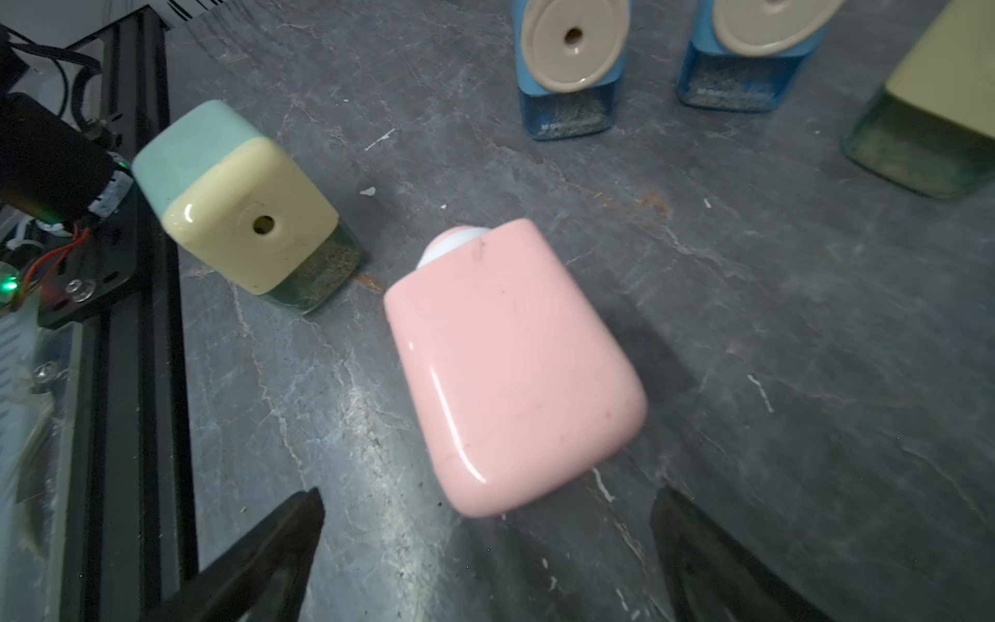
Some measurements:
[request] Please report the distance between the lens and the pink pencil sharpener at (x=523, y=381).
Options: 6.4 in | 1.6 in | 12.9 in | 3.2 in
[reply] 3.2 in
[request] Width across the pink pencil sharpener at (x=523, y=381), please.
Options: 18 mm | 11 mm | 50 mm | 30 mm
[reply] 50 mm
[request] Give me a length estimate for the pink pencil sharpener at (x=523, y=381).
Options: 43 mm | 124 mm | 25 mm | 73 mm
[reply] 73 mm
